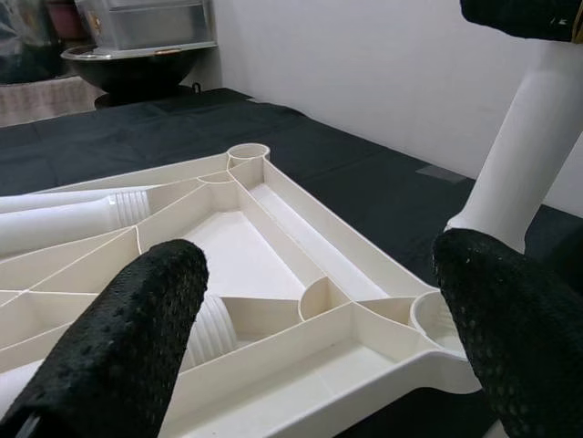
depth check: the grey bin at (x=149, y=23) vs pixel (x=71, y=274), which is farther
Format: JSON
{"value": "grey bin at (x=149, y=23)"}
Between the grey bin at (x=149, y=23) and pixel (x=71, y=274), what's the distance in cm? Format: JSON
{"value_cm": 73.4}
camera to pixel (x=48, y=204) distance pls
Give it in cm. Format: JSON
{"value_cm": 32.1}
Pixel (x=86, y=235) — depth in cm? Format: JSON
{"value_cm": 30.9}
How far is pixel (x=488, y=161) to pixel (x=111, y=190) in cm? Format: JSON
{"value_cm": 31.6}
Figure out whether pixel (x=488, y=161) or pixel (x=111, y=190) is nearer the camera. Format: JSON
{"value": "pixel (x=488, y=161)"}
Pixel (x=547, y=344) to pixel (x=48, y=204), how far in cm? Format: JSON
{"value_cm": 36.5}
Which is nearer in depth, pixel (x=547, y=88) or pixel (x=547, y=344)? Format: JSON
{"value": "pixel (x=547, y=344)"}
